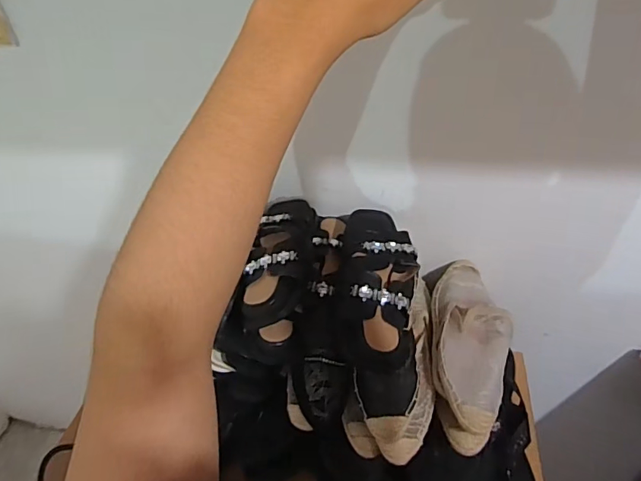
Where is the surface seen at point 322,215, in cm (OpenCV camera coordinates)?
(0.3, -4.1, 78.9)

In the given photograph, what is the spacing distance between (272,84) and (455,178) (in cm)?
54.8

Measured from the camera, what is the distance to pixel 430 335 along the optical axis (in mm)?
717

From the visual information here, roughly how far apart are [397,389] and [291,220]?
0.283m

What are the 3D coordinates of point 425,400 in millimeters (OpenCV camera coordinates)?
(144, 218, 642)

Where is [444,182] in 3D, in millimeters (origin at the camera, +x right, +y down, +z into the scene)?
(193, -90, 736)

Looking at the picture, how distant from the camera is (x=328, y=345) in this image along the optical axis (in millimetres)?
657

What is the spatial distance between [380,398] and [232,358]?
0.223m

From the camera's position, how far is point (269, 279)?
0.628 metres

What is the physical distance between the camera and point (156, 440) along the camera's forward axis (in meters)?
0.248

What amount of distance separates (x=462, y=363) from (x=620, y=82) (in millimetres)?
406

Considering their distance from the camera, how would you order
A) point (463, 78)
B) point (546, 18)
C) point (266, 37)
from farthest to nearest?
1. point (463, 78)
2. point (546, 18)
3. point (266, 37)

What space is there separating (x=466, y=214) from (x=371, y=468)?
40.9 centimetres

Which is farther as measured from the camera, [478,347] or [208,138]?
[478,347]

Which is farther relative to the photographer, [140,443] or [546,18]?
[546,18]

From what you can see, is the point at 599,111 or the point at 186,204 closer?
the point at 186,204

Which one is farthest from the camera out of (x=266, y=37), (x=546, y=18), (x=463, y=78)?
(x=463, y=78)

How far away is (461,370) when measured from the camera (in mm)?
621

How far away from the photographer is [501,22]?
574 millimetres

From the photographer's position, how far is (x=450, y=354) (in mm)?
642

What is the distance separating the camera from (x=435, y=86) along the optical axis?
63.8 centimetres

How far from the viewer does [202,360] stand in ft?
0.927

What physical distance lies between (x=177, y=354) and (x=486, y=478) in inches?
23.14
